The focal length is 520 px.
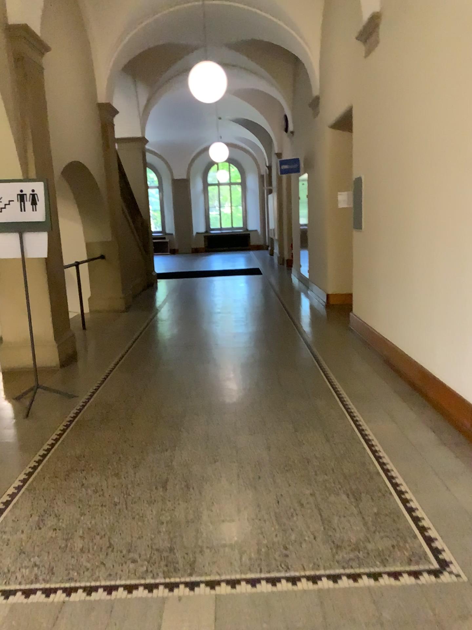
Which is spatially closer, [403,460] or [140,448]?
[403,460]

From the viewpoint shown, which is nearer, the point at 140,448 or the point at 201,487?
the point at 201,487

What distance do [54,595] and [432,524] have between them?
1.68m

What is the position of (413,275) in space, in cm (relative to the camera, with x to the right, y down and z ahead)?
(144, -26, 424)

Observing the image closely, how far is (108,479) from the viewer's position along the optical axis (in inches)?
118

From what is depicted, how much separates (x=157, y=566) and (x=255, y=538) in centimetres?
46

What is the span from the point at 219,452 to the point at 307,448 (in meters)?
0.56

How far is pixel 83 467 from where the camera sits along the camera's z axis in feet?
10.3

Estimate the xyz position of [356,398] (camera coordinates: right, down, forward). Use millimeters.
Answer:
(953, 710, 4102)

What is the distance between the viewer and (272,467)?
10.1ft

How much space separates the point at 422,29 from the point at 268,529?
3.60 m

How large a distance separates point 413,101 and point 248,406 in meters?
2.71

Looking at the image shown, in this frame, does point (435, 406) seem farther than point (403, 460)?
Yes

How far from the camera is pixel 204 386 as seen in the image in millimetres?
4555

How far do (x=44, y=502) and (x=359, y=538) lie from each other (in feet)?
5.35

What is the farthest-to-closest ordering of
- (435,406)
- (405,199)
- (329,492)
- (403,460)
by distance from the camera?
(405,199)
(435,406)
(403,460)
(329,492)

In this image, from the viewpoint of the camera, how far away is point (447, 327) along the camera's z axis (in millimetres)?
3615

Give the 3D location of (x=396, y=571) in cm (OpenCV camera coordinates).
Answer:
(66, 107, 213)

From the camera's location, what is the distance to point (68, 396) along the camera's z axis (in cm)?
441

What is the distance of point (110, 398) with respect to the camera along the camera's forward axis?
432 cm

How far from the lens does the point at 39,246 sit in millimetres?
4258

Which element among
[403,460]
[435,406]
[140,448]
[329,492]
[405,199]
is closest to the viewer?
[329,492]

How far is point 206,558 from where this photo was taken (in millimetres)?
2262
